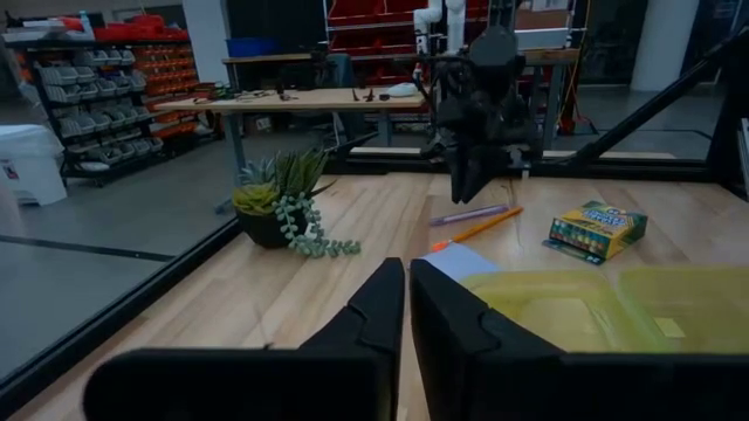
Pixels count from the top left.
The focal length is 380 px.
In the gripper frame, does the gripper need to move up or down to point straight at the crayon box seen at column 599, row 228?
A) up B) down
B) down
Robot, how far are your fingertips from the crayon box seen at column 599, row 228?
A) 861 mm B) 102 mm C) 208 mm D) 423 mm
D) 423 mm
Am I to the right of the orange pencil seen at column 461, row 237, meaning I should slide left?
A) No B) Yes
A) No
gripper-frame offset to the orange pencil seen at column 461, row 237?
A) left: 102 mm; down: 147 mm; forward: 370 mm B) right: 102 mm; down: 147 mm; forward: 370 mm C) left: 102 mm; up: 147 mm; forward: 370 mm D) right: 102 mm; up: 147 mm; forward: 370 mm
B) right: 102 mm; down: 147 mm; forward: 370 mm
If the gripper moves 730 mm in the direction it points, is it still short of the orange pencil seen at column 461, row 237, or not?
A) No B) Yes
A) No
